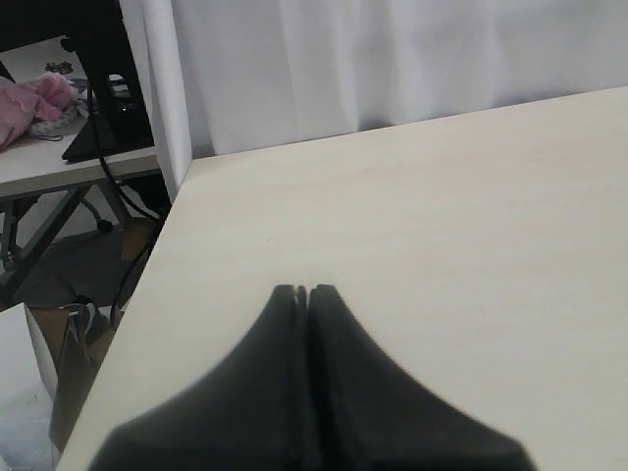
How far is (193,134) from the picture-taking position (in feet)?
2.192

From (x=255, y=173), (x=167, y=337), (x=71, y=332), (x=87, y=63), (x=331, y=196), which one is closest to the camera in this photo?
(x=167, y=337)

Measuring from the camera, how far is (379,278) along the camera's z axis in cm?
40.8

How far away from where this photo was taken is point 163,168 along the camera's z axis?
2.225 ft

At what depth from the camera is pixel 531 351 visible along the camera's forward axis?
32.2cm

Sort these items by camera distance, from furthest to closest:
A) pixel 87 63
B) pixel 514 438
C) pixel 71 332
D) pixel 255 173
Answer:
pixel 71 332 → pixel 87 63 → pixel 255 173 → pixel 514 438

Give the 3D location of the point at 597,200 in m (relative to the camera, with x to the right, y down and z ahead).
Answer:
(0.258, -0.012, 0.443)

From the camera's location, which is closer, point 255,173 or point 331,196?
point 331,196

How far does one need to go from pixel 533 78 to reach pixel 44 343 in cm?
91.3

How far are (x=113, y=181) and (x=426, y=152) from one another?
18.81 inches

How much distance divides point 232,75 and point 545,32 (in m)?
0.392

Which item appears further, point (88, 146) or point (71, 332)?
point (71, 332)

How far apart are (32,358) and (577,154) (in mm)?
838

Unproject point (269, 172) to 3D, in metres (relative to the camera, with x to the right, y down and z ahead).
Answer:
(-0.054, -0.053, 0.614)

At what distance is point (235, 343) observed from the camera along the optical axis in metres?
0.375

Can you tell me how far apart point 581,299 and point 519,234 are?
86 millimetres

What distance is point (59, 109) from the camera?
0.955 m

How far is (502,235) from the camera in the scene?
42.6 cm

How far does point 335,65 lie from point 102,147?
397mm

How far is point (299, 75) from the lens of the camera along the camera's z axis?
0.622 meters

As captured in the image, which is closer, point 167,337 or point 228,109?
point 167,337

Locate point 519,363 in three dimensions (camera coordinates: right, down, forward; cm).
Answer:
(13.4, 9.7, 31.6)

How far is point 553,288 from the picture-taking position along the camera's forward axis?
363mm
